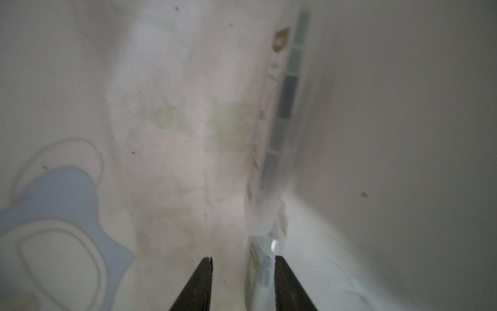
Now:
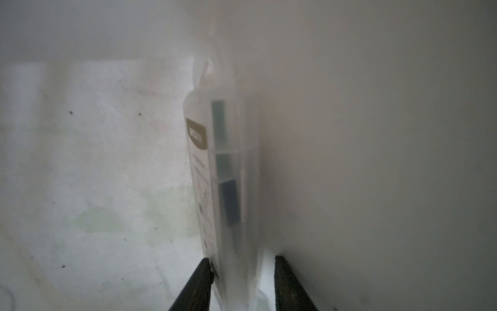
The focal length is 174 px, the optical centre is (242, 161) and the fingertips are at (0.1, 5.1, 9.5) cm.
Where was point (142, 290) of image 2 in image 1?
[187, 191]
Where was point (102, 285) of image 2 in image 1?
[158, 177]
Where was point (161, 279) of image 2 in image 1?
[204, 184]
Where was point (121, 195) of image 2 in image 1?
[194, 98]
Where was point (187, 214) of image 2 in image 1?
[239, 130]
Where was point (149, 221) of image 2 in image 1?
[209, 129]
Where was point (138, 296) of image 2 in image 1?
[182, 194]
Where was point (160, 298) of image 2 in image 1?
[199, 200]
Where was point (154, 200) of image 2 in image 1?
[218, 110]
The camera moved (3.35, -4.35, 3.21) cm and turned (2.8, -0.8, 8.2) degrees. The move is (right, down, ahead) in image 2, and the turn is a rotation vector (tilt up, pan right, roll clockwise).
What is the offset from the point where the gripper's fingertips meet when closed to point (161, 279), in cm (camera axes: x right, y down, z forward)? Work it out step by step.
Match in image 1: (204, 184)
Lens distortion: small, but non-square pixels can throw off triangulation
Depth by eye ≈ 12.2 cm
Right of the camera ≈ -5.7 cm
Down from the camera ≈ 7.7 cm
From the fingertips = (right, down, depth) − fingertips = (-5.7, 7.7, 12.2) − (0.1, 5.1, 9.5) = (-5.8, 2.6, 2.7) cm
Between the fingers? no
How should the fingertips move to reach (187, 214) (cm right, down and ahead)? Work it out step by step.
Match in image 1: (239, 130)
Lens distortion: small, but non-square pixels can throw off triangulation
Depth by eye ≈ 11.2 cm
Right of the camera ≈ -3.6 cm
Down from the camera ≈ 3.1 cm
From the fingertips = (right, down, depth) − fingertips = (-3.6, 3.1, 11.2) − (0.1, 5.1, 9.5) = (-3.7, -2.0, 1.7) cm
Between the fingers? no
